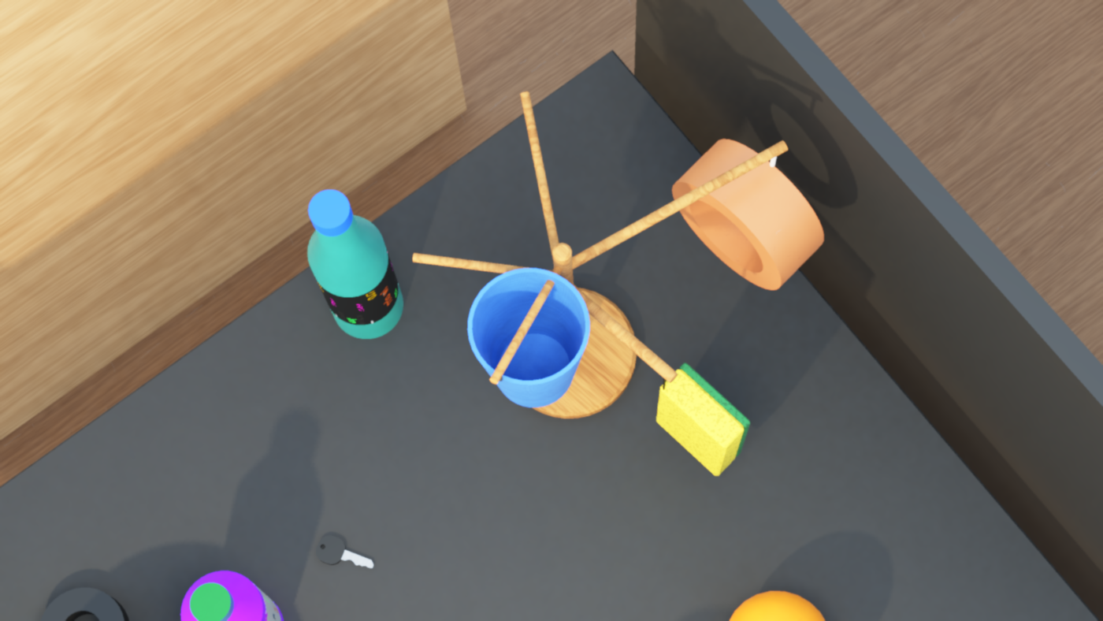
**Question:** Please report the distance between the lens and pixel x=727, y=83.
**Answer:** 5.1 ft

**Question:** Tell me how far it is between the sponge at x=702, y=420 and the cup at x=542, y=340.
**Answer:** 0.4 ft

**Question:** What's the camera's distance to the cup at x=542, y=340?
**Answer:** 4.7 ft

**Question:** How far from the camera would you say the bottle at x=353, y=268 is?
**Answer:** 4.7 ft

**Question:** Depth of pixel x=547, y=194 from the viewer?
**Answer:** 4.7 ft

